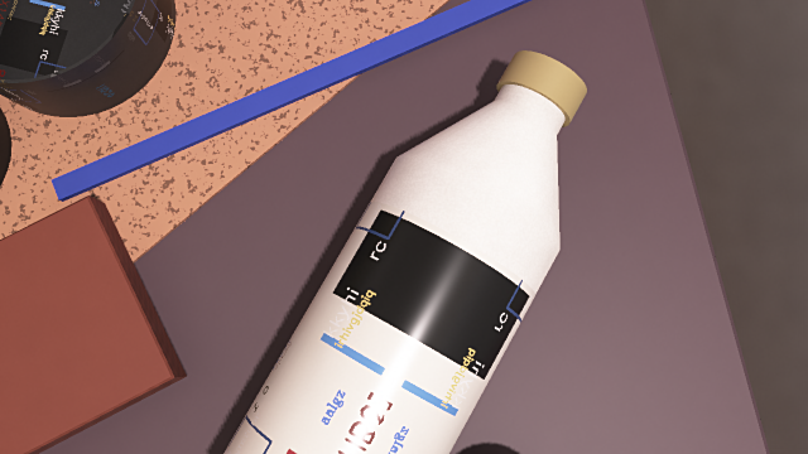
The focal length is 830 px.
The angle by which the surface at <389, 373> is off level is 6°.
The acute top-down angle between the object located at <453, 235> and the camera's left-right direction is 60°.
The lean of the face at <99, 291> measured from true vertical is 90°.
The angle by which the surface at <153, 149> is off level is 0°.
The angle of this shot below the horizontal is 81°.
